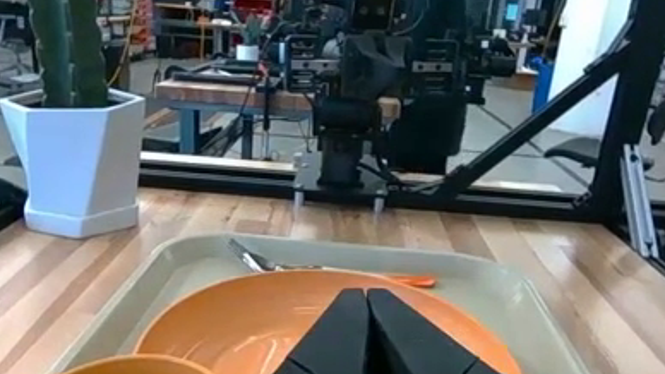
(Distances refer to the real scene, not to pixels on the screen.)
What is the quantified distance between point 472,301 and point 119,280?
0.332m

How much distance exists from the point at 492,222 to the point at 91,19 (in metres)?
0.535

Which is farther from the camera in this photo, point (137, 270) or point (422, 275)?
point (422, 275)

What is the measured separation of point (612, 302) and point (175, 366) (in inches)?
17.89

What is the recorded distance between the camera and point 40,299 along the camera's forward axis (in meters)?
0.461

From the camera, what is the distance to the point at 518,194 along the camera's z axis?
31.19 inches

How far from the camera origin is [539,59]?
4845mm

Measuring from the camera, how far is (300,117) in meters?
1.759

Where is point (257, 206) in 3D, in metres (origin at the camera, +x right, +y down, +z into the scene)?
(-0.098, 0.026, 0.727)

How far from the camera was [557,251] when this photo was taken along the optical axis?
0.653 metres

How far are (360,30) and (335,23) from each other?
58 mm

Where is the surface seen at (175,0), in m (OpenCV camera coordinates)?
(-1.339, -1.579, 4.778)

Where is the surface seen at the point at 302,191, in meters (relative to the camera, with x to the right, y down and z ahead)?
(-0.041, 0.006, 0.748)

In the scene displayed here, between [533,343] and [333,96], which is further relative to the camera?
[333,96]

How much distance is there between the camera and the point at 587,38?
14.220ft

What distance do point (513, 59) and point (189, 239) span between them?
1.317 metres

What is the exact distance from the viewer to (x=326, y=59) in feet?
2.077

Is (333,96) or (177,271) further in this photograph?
(333,96)

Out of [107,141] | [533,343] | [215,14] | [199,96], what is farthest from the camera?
[215,14]

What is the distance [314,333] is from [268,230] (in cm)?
57.4

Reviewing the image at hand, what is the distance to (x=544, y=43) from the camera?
458.8 centimetres

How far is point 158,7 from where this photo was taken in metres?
4.803

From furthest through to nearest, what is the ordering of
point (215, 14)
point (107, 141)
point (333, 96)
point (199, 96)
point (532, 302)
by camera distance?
point (215, 14)
point (199, 96)
point (333, 96)
point (107, 141)
point (532, 302)
